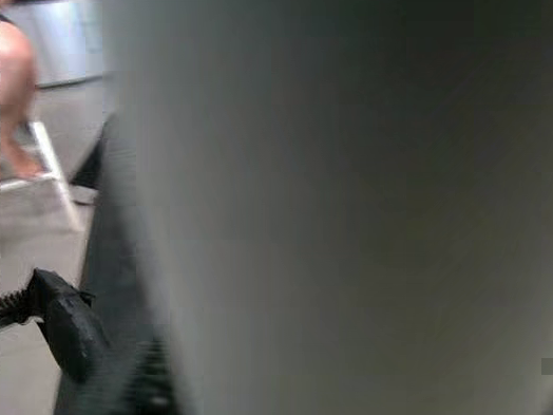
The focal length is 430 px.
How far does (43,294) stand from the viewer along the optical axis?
182 mm

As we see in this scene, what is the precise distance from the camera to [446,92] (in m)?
0.040

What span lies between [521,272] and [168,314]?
1.72 inches

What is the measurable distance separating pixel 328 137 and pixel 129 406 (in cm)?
4.8

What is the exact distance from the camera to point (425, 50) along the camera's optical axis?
3.9 centimetres

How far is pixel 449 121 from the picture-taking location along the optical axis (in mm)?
41

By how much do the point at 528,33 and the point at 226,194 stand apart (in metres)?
0.031

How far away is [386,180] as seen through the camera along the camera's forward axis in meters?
0.043

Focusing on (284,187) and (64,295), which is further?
(64,295)

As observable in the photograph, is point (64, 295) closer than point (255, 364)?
No

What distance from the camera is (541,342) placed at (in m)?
0.054

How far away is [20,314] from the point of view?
0.634ft

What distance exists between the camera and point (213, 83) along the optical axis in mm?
42

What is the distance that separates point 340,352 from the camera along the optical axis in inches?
2.00

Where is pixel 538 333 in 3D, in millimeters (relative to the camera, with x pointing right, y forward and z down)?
(33, 53, 16)

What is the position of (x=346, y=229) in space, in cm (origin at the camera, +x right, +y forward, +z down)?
(0.7, 4.5, 0.2)

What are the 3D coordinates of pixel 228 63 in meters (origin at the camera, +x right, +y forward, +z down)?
(-0.005, 0.041, -0.014)

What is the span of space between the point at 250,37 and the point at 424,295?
1.29 inches

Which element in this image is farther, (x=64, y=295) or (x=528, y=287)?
(x=64, y=295)
